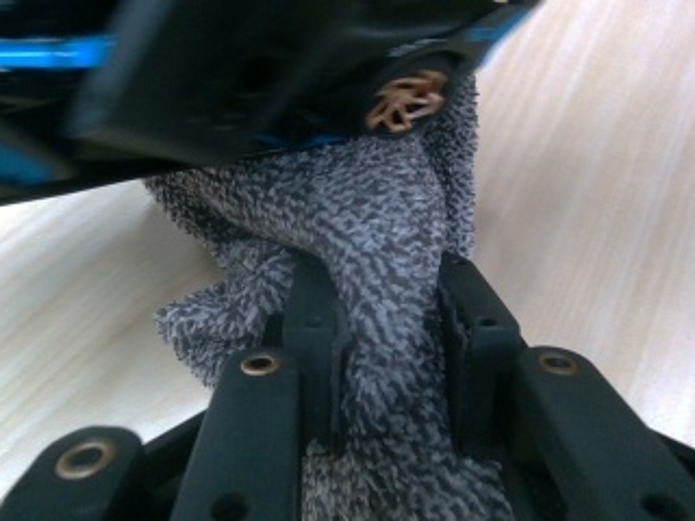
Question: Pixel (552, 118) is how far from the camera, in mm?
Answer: 207 mm

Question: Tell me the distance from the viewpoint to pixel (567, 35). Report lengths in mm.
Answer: 238 mm

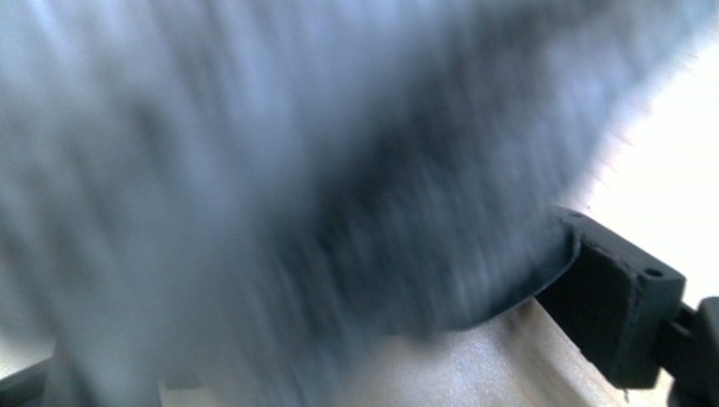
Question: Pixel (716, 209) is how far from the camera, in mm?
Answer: 116 mm

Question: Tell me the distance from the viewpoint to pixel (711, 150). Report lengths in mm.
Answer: 127 mm

